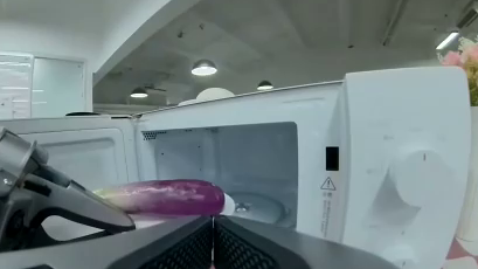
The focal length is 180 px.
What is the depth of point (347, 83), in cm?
11.3
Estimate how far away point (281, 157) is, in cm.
42.6
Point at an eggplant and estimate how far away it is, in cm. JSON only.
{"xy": [157, 198], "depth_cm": 16.2}
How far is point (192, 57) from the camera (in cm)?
476.4
